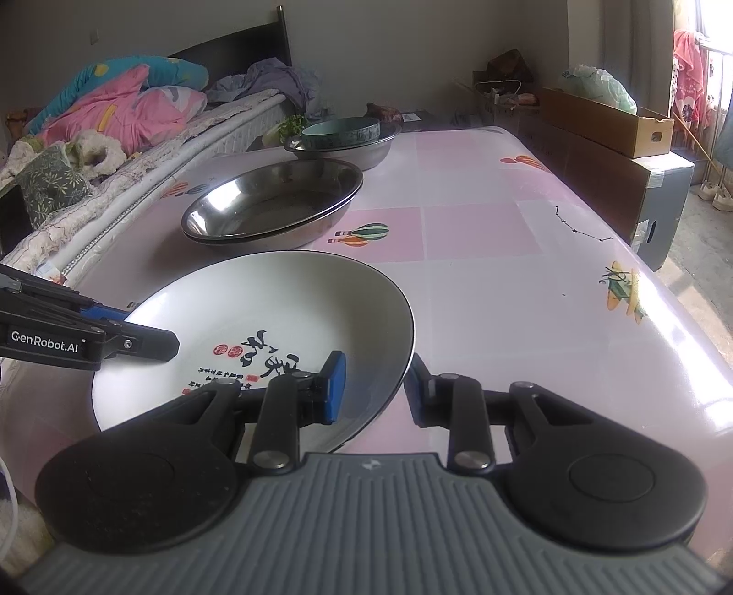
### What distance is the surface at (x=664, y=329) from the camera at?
0.179 m

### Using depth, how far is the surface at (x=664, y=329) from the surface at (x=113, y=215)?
0.799 m

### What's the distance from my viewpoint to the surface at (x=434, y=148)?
0.508 m

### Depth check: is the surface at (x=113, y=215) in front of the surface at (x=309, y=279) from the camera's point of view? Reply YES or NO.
NO

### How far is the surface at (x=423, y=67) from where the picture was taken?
1.681 m

